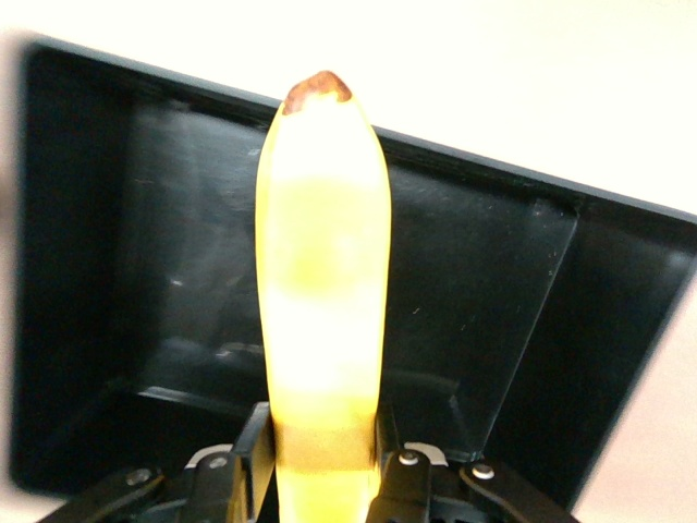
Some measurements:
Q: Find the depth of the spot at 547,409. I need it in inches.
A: 11.5
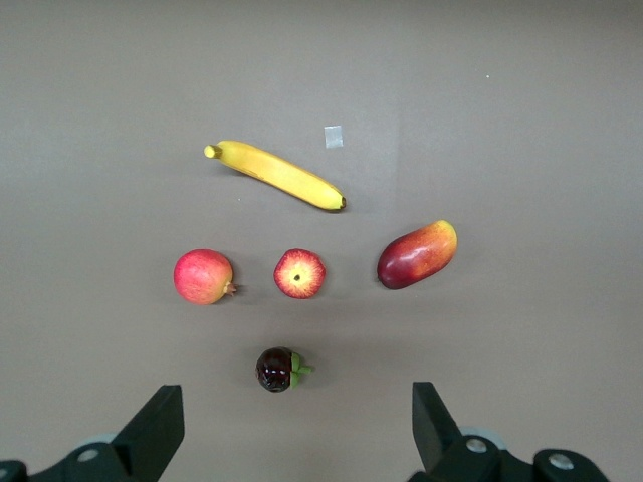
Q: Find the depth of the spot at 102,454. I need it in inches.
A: 4.1
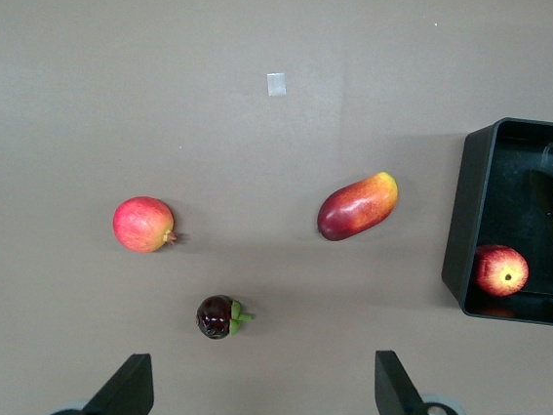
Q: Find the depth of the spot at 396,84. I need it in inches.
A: 20.3
